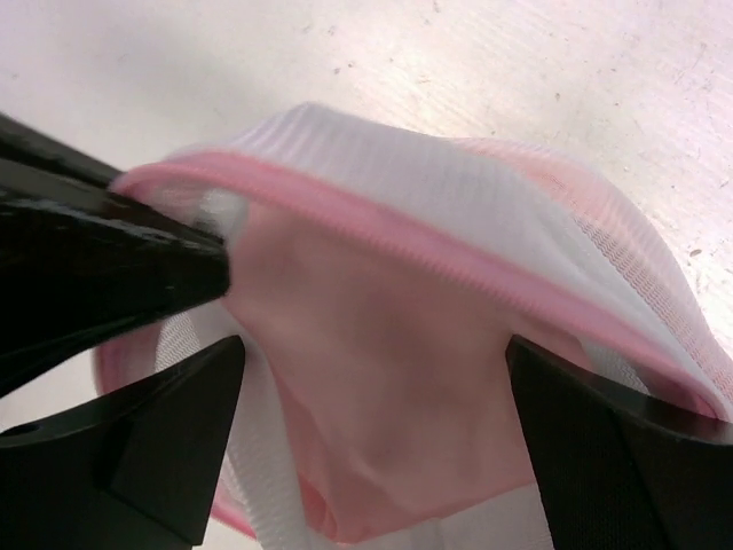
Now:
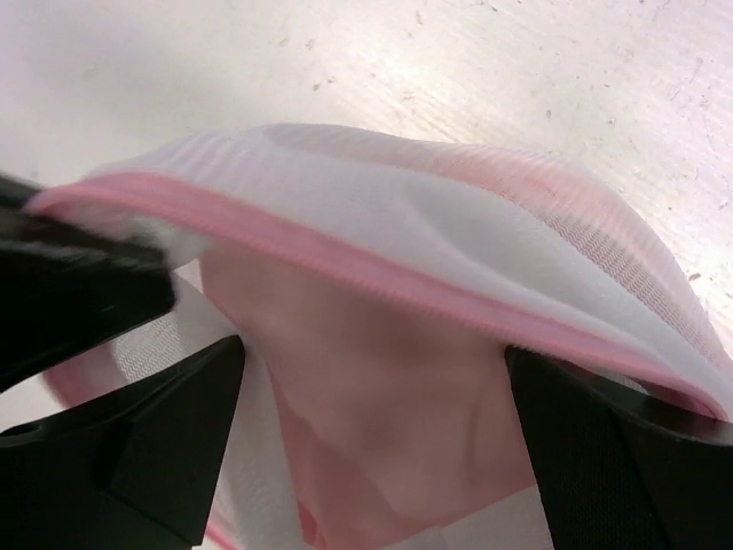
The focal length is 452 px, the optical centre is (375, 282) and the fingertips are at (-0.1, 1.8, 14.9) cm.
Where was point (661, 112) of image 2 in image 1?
[665, 95]
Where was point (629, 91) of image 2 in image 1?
[635, 74]
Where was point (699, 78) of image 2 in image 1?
[702, 62]
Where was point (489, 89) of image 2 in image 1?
[501, 74]
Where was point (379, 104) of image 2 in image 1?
[396, 87]
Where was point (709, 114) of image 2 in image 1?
[712, 96]
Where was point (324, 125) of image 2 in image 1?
[343, 106]
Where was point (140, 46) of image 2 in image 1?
[169, 33]
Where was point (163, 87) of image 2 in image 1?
[190, 72]
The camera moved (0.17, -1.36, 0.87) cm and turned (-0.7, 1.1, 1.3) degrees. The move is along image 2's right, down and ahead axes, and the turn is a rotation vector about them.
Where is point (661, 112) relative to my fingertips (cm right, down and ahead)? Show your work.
In image 1: (665, 95)
Lens distortion: small
With the camera's turn undone = (665, 95) rotated by (0.7, -1.1, -1.3) degrees = (650, 84)
Disparity in y = 84 - 112 = -28 px
Pixels from centre = 84 - 282 = -198 px
Depth = (focal length * move down - pixels from centre * move ahead) / disparity = (452 * (-1.36) - (-198) * 0.87) / (-28) = (-614.72 - (-172.26)) / (-28) = -442.46 / (-28) = 15.8 cm
Right of the camera = (x - centre x) * depth / focal length = (661 - 375) * 15.8 / 452 = 10.0 cm
Down from the camera = (y - centre y) * depth / focal length = (112 - 282) * 15.8 / 452 = -5.9 cm
From the fingertips = (right, down, depth) - fingertips = (10.0, -5.9, 15.8) - (-0.1, 1.8, 14.9) = (10.1, -7.7, 0.9) cm
Between the fingers? no
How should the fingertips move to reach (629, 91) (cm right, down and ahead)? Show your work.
In image 1: (635, 74)
Lens distortion: small
With the camera's turn undone = (635, 74) rotated by (0.7, -1.1, -1.3) degrees = (620, 64)
Disparity in y = 64 - 91 = -27 px
Pixels from centre = 64 - 282 = -218 px
Depth = (focal length * move down - pixels from centre * move ahead) / disparity = (452 * (-1.36) - (-218) * 0.87) / (-27) = (-614.72 - (-189.66)) / (-27) = -425.06 / (-27) = 15.7 cm
Right of the camera = (x - centre x) * depth / focal length = (629 - 375) * 15.7 / 452 = 8.8 cm
Down from the camera = (y - centre y) * depth / focal length = (91 - 282) * 15.7 / 452 = -6.6 cm
From the fingertips = (right, down, depth) - fingertips = (8.8, -6.6, 15.7) - (-0.1, 1.8, 14.9) = (8.9, -8.4, 0.8) cm
Between the fingers? no
